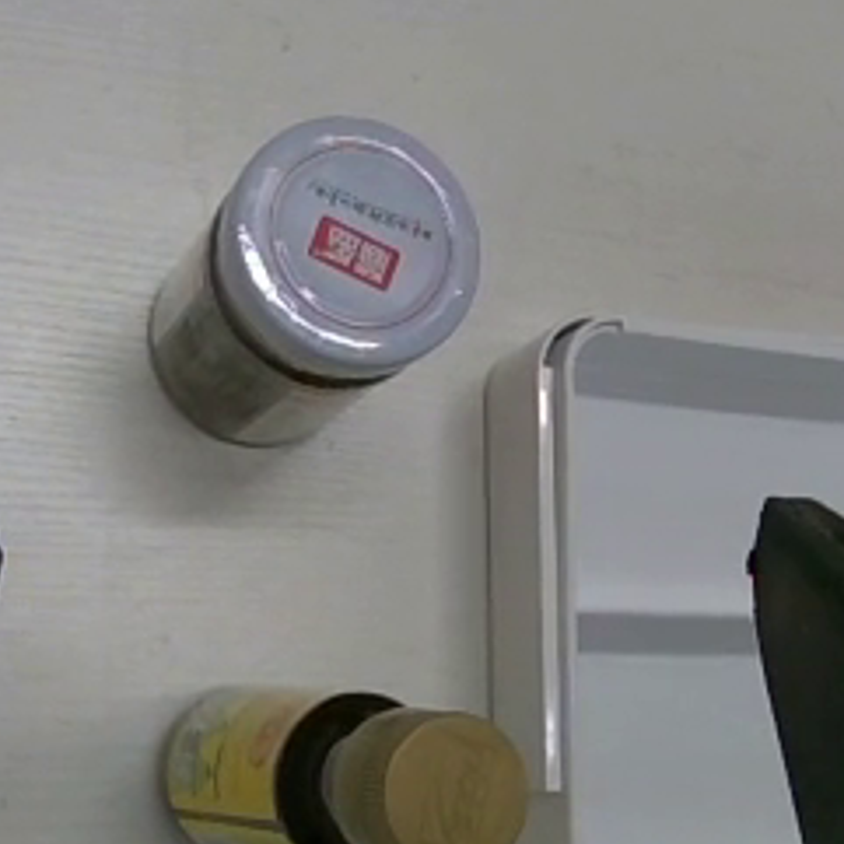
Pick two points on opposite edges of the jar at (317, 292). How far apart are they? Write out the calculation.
Physical span ≈ 5.5 cm
Opposite edges: (226, 201), (397, 372)
Span in pixels = √((397 − 226)² + (372 − 201)²) = 242 px
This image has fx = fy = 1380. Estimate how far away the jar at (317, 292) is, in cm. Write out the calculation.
Depth = focal length × physical span / span in pixels = 1380 × 5.5 / 242 = 31.4 cm
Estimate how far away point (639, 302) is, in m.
0.457
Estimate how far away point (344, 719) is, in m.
0.272
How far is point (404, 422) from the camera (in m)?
0.415
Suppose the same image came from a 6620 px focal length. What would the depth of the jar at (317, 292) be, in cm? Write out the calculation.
Depth = focal length × physical span / span in pixels = 6620 × 5.5 / 242 = 150.5 cm
